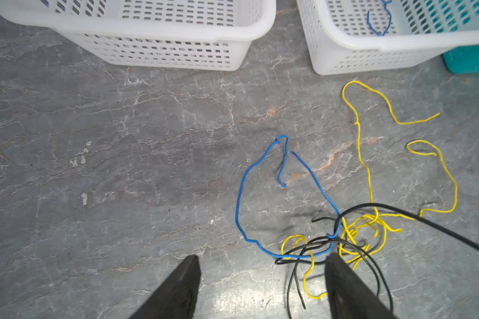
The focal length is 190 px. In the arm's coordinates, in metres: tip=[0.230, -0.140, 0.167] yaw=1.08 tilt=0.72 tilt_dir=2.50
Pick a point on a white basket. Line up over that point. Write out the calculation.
White basket: pixel (433, 26)
Where the gripper would land: (240, 233)
Offset right in the image ≈ 0.305 m
Offset up in the image ≈ 0.300 m
Image right, in the arm's axes = (cos(yaw), sin(yaw)) = (cos(1.08), sin(1.08)) = (0.471, 0.882)
Image up, in the arm's axes = (-sin(yaw), cos(yaw)) = (-0.882, 0.471)
Move = offset right · image right + offset up · image up = 0.305 · (0.471, 0.882) + 0.300 · (-0.882, 0.471) = (-0.121, 0.410) m
Goal = tip + move = (0.230, -0.140) + (-0.121, 0.410) = (0.109, 0.270) m
Length of the move = √((-0.121)² + 0.410²) = 0.427 m
Lined up before moving (within 0.02 m)? 0.427 ≥ 0.02, so no
